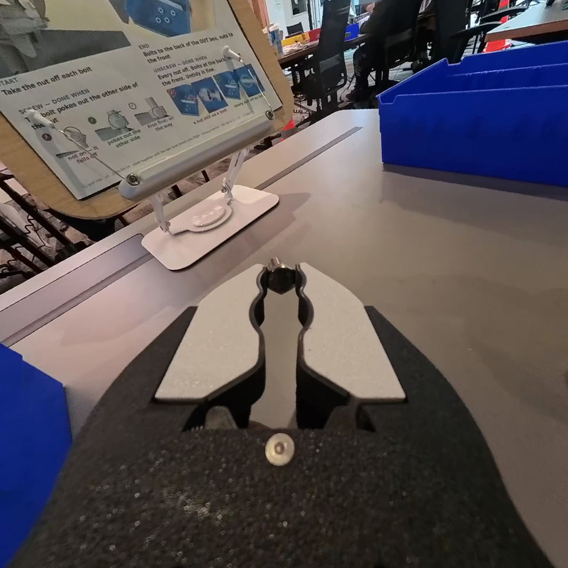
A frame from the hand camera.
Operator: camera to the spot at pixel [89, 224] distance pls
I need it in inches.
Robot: 60.9
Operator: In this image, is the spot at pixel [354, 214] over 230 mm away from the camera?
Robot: Yep.
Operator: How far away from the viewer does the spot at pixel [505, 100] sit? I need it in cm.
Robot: 26.5
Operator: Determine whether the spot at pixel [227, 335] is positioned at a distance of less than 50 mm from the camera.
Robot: Nope.
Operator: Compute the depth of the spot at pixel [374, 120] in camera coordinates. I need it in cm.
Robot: 60.9
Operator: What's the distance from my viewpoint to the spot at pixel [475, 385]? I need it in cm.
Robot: 16.9
